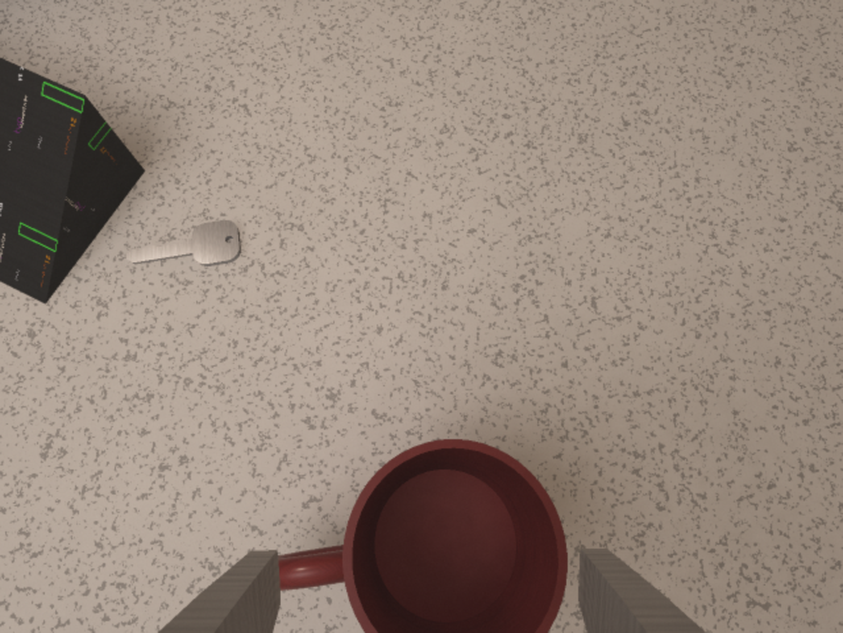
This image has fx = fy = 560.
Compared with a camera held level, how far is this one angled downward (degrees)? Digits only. 71
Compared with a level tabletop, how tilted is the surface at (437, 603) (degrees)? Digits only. 0
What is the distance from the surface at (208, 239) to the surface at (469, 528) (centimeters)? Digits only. 18
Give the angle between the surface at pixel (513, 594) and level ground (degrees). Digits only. 83
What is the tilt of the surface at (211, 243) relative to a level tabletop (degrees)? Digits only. 0
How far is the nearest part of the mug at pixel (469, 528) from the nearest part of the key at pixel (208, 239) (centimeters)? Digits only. 13
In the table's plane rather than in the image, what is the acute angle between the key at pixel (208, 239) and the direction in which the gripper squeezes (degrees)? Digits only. 10
